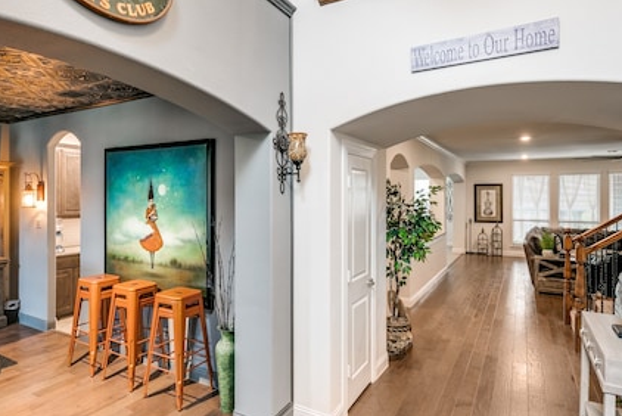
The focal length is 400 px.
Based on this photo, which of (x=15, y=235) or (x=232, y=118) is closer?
(x=232, y=118)

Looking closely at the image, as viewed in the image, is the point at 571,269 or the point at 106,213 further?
the point at 571,269

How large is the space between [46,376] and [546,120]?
462cm

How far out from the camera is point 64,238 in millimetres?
5679

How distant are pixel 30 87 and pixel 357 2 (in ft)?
9.85

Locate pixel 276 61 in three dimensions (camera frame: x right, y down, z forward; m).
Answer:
(-0.25, -1.00, 2.71)

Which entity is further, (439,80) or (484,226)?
(484,226)

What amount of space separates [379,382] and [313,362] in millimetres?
1050

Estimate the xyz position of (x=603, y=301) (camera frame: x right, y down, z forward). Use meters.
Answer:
(3.31, 1.06, 4.99)

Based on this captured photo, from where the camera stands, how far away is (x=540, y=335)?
16.2 feet

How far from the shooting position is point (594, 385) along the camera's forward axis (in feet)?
12.5

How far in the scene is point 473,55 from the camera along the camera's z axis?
7.59 ft

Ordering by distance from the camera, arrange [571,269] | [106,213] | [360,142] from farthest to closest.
1. [571,269]
2. [106,213]
3. [360,142]

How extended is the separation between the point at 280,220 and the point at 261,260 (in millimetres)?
296

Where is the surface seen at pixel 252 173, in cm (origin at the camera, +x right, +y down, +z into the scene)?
(-41, -24, 272)

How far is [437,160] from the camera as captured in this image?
771 cm

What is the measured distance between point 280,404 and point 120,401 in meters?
1.35

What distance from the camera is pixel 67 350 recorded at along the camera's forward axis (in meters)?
4.14

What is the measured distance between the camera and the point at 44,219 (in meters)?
4.67

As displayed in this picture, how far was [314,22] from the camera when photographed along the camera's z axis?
2.80 m

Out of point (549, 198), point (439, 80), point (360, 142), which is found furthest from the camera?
point (549, 198)

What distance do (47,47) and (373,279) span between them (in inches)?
115

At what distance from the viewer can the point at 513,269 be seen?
31.0ft
